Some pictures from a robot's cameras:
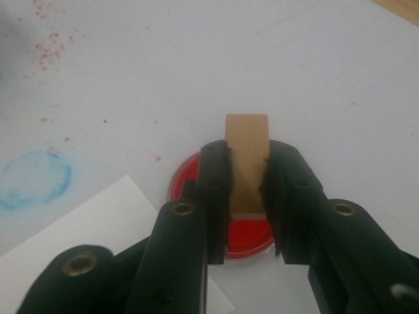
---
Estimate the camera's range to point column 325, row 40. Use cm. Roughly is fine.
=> About 28 cm from the camera.
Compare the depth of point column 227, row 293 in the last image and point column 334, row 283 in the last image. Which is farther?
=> Point column 227, row 293 in the last image, it's more distant.
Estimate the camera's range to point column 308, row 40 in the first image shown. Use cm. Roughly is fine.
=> Point column 308, row 40 in the first image shown sits about 28 cm away.
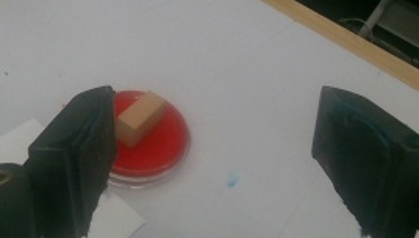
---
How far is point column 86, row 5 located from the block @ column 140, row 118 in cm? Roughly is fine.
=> My estimate is 20 cm.
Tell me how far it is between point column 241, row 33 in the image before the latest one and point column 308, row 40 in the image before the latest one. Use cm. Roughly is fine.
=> About 7 cm, straight-line.
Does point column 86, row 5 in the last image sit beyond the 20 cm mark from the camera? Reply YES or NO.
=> YES.
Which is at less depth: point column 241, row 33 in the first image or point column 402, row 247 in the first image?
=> Point column 402, row 247 in the first image, I think.
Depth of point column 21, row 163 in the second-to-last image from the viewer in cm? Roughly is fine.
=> About 21 cm.
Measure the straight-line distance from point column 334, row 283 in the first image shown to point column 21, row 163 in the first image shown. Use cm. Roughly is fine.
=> approx 22 cm
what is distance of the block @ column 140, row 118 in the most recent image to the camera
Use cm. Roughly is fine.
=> It's roughly 22 cm from the lens.
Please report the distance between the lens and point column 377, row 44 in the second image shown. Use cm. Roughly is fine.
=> 158 cm.
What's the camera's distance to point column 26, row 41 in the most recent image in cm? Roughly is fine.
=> Somewhere near 29 cm.
